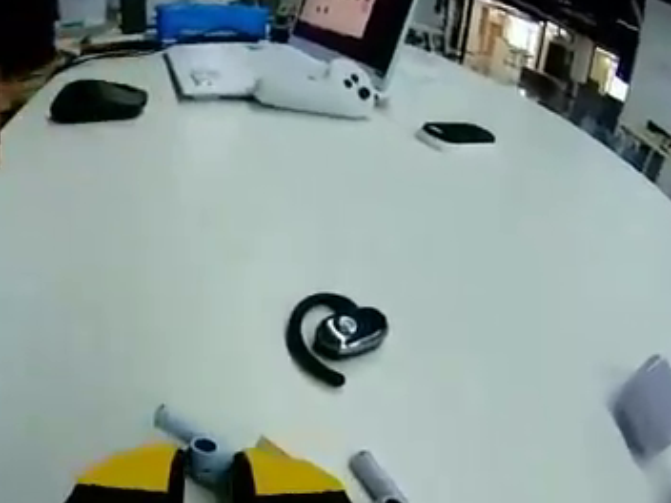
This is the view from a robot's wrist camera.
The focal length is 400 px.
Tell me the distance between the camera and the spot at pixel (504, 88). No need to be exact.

About 103 cm.

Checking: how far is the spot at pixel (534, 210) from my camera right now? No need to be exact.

About 34 cm.

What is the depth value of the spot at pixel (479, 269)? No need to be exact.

About 24 cm.

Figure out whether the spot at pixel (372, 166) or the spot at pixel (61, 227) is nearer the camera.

The spot at pixel (61, 227).

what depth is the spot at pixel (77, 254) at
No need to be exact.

About 17 cm.

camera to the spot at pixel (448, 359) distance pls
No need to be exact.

About 18 cm.

